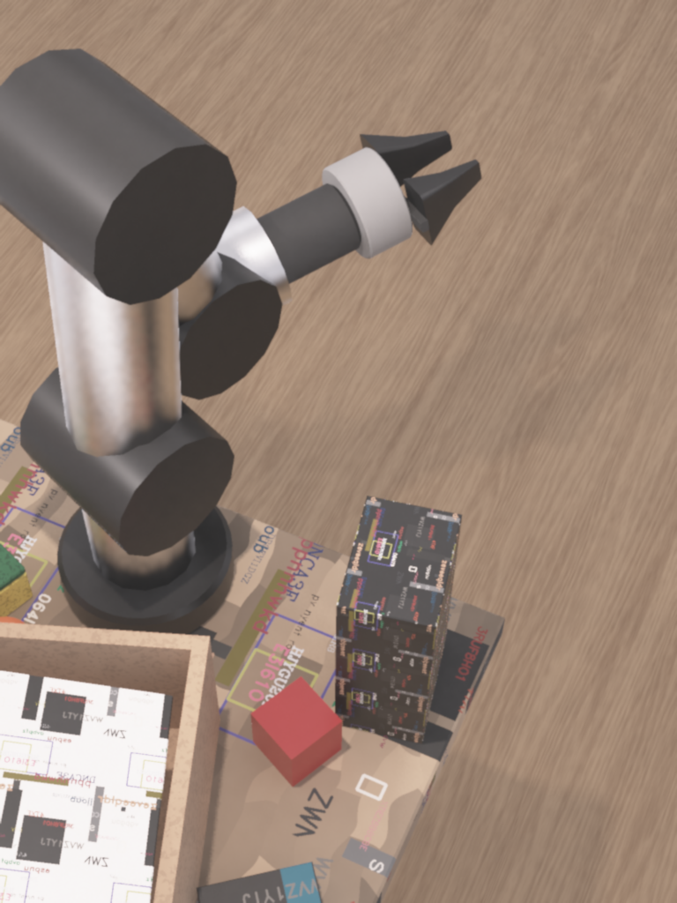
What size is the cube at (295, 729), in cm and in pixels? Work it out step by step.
Actual size ≈ 6.0 cm
Opposite edges: (271, 698), (322, 763)
Size in the image = √((322 - 271)² + (763 - 698)²) = 83 px
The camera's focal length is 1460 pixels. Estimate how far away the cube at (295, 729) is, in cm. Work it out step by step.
Depth = focal length · actual size / size in the image = 1460 · 6.0 / 83 = 105.5 cm
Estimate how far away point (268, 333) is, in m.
1.041
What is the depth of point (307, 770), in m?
1.007
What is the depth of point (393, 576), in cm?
91.8
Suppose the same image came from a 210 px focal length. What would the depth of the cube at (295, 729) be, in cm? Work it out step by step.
Depth = focal length · actual size / size in the image = 210 · 6.0 / 83 = 15.2 cm
